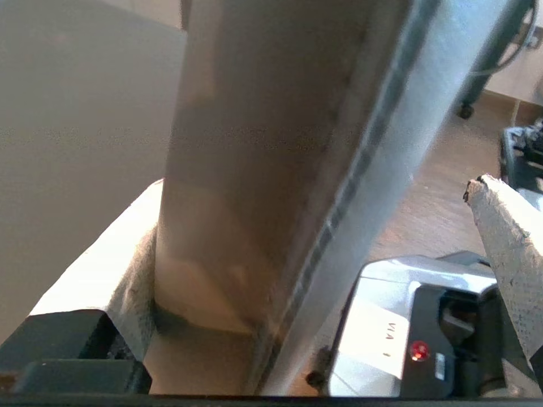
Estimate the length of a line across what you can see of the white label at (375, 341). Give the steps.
Actual size: about 8.8 cm
Edges: (366, 363), (389, 311)
Apparent size = sqrt((389 - 366)^2 + (363 - 311)^2) = 57 px
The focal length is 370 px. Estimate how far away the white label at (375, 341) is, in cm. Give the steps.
Distance from the camera = focal length * actual size / apparent size = 370 * 8.8 / 57 = 57.1 cm
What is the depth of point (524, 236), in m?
0.102
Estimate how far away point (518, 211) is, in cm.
11.0
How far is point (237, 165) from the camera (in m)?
0.070
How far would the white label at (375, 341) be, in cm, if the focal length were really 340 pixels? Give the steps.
Distance from the camera = focal length * actual size / apparent size = 340 * 8.8 / 57 = 52.5 cm
